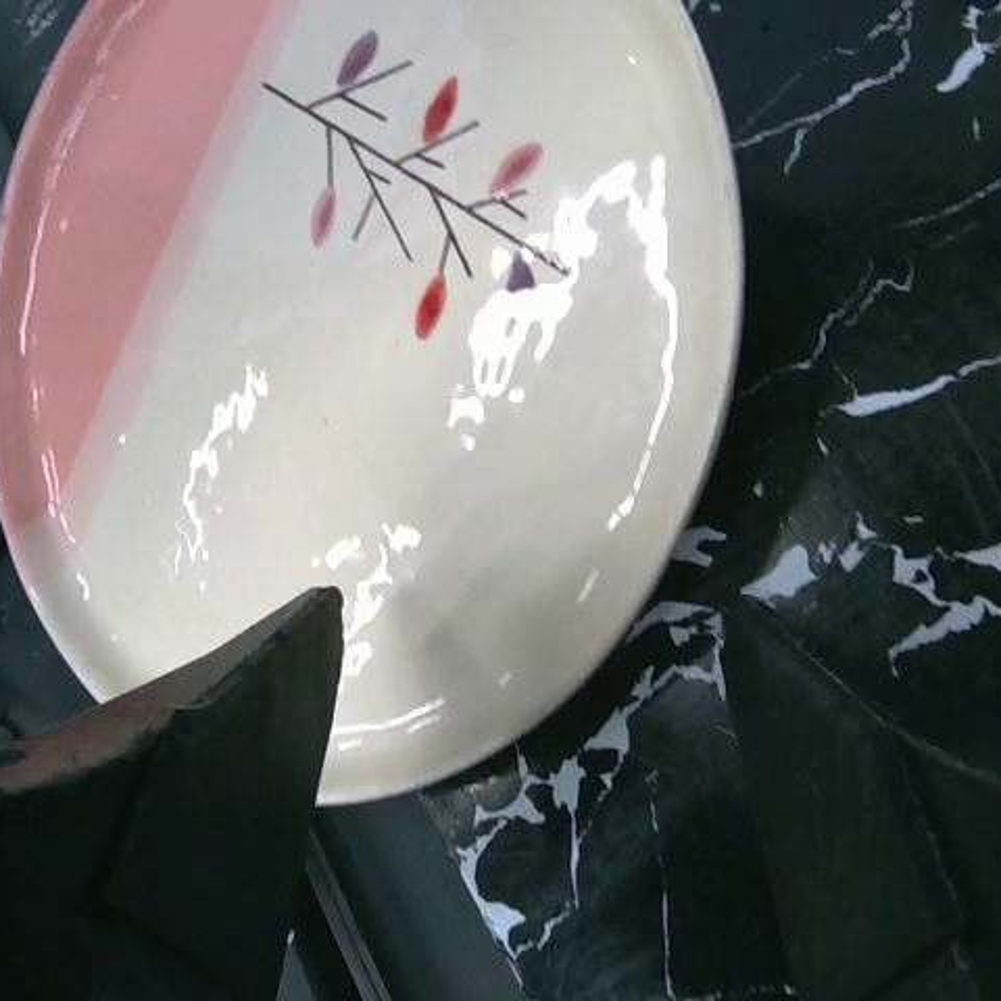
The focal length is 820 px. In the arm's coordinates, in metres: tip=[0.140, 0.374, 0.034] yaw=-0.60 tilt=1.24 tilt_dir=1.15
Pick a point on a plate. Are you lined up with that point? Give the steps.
Plate: pixel (382, 376)
Where the gripper would land if lowered vertically: (537, 620)
Offset right in the picture ≈ -0.031 m
Offset up in the picture ≈ 0.054 m
Picture right, in the arm's axes = (cos(yaw), sin(yaw)) = (cos(-0.60), sin(-0.60)) = (0.825, -0.565)
Picture up, in the arm's axes = (-sin(yaw), cos(yaw)) = (0.565, 0.825)
Move = offset right × picture right + offset up × picture up = -0.031 × (0.825, -0.565) + 0.054 × (0.565, 0.825) = (0.005, 0.062) m
New position = tip + move = (0.140, 0.374) + (0.005, 0.062) = (0.145, 0.436) m
Length of the move = √(0.005² + 0.062²) = 0.062 m
Lined up (within 0.02 m)? 0.062 ≥ 0.02, so no
